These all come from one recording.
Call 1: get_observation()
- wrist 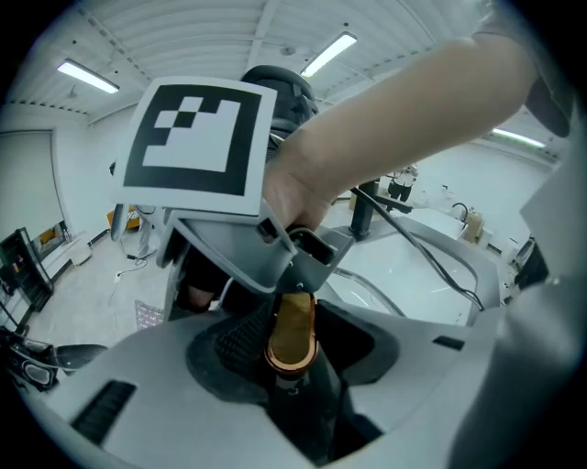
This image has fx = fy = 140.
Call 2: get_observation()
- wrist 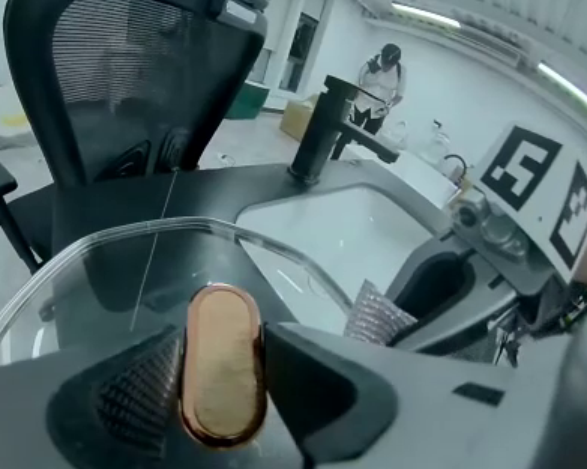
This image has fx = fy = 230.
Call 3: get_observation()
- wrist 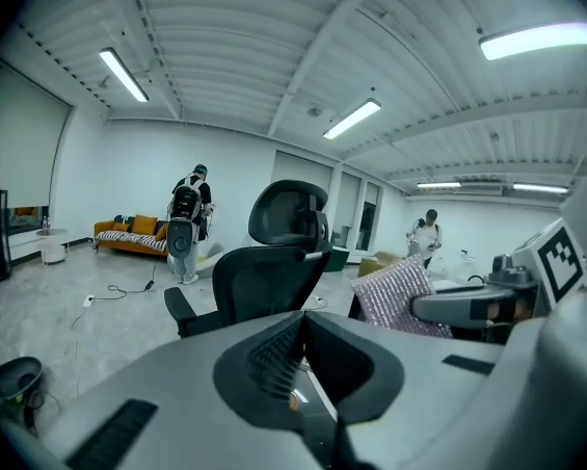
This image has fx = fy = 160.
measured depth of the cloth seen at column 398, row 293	14.6 centimeters
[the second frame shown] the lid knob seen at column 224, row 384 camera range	8.7 centimeters
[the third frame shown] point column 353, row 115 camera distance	168.7 centimeters
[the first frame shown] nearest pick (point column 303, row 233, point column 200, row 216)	point column 200, row 216
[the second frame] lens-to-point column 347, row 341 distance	8.1 centimeters
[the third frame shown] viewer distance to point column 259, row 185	332.0 centimeters
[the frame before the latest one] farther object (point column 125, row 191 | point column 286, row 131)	point column 286, row 131
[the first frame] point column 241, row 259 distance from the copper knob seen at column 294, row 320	4.7 centimeters
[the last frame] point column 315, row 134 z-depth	294.0 centimeters
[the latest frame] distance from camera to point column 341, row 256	360.0 centimeters
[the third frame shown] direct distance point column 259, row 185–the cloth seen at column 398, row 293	348.6 centimeters
